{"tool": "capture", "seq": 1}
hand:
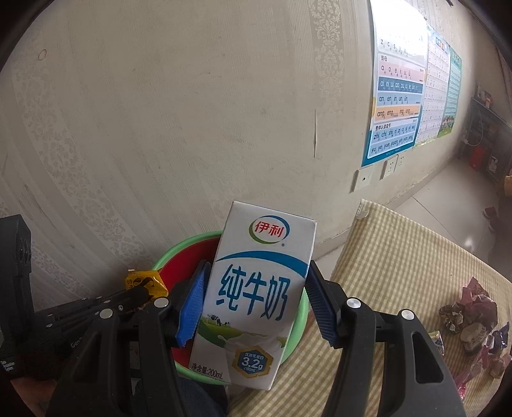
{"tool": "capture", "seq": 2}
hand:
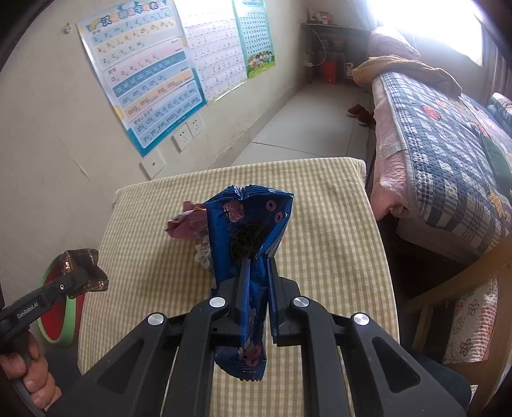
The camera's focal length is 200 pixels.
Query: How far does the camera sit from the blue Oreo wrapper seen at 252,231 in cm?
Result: 12.2 cm or so.
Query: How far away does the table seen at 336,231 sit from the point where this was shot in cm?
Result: The camera is 26.6 cm from the table seen at 336,231.
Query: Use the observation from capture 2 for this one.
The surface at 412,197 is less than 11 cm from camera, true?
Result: No.
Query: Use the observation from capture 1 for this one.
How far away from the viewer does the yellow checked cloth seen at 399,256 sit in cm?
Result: It's roughly 26.8 cm from the lens.
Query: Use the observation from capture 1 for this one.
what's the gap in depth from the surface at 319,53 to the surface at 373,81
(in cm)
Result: About 7.7 cm.
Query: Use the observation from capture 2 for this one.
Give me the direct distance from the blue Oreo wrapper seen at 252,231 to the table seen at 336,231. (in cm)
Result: About 18.6 cm, straight-line.
